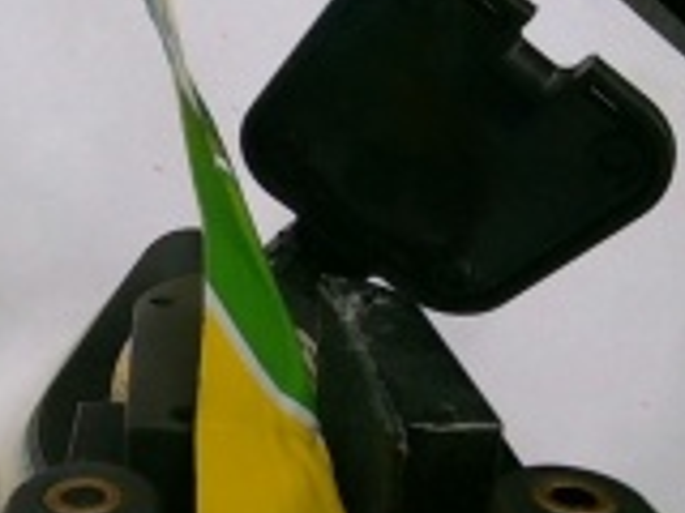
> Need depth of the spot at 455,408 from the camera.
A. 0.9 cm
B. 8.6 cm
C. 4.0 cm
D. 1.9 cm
B
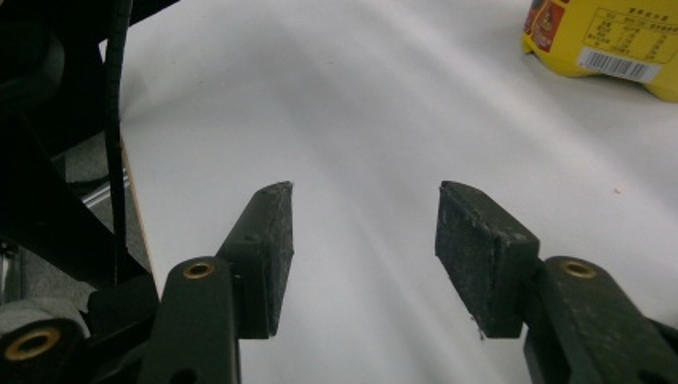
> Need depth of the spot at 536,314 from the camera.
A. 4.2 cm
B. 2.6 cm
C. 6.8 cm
C
